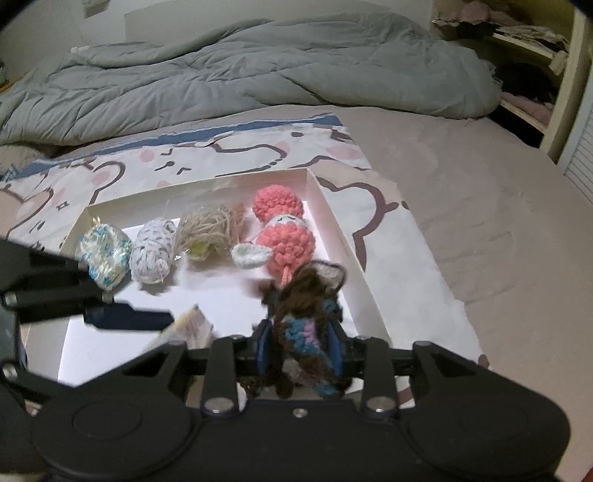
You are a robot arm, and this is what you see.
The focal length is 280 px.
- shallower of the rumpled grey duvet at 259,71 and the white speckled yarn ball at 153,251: the white speckled yarn ball
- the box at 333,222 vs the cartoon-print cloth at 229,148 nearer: the box
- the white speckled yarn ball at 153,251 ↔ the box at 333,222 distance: 184 millimeters
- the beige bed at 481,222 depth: 373 millimeters
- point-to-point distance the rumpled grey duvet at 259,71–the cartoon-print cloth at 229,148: 340 millimeters
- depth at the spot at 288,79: 629 millimeters
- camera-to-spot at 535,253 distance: 331 millimeters
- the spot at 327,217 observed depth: 293 millimeters
